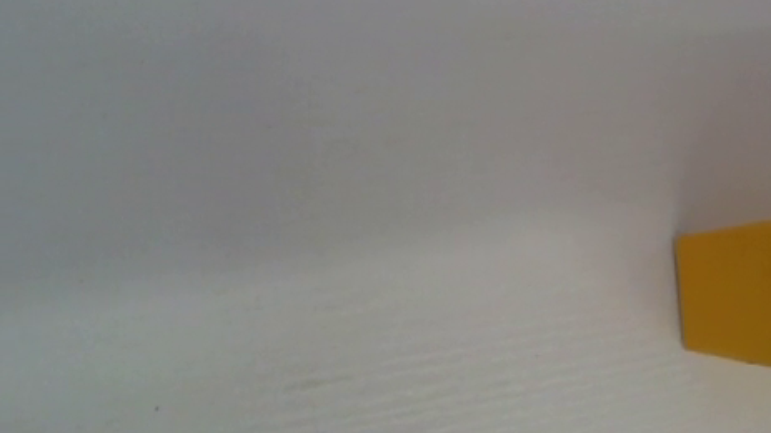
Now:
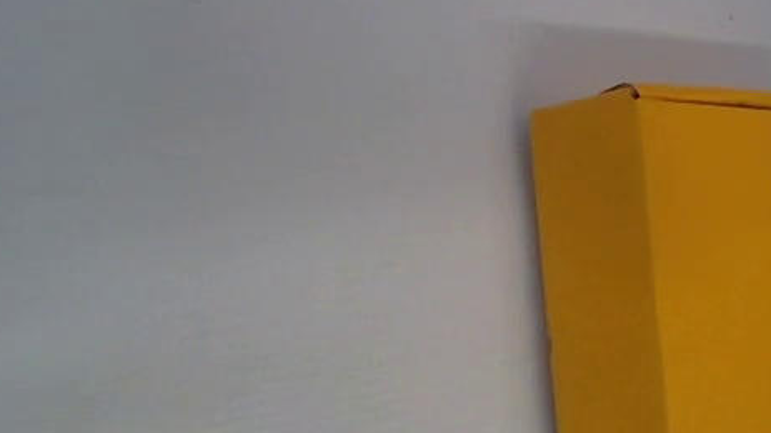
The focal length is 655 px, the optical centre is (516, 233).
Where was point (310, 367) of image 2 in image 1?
[448, 116]
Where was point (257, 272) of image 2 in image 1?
[397, 37]
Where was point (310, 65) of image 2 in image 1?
out of view
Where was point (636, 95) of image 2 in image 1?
moved
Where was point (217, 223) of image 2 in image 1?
out of view
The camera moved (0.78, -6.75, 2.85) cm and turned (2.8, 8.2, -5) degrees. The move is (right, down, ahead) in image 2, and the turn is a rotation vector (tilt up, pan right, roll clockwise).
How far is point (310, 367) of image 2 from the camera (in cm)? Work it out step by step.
Same point in image 1: (448, 116)
Lens distortion: small
With the camera's turn undone = (448, 116) rotated by (-2.8, -8.2, 5) degrees = (362, 137)
Disparity in y = 137 - 367 = -230 px
Pixels from centre = 137 - 233 = -96 px
Depth = (focal length * move down - pixels from centre * move ahead) / disparity = (655 * (-6.75) - (-96) * 2.85) / (-230) = (-4421.25 - (-273.6)) / (-230) = -4147.65 / (-230) = 18.0 cm
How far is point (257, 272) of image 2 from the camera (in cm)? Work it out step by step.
Same point in image 1: (397, 37)
Lens distortion: small
With the camera's turn undone = (397, 37) rotated by (-2.8, -8.2, 5) degrees = (316, 51)
Disparity in y = 51 - 272 = -221 px
Pixels from centre = 51 - 233 = -182 px
Depth = (focal length * move down - pixels from centre * move ahead) / disparity = (655 * (-6.75) - (-182) * 2.85) / (-221) = (-4421.25 - (-518.7)) / (-221) = -3902.55 / (-221) = 17.7 cm
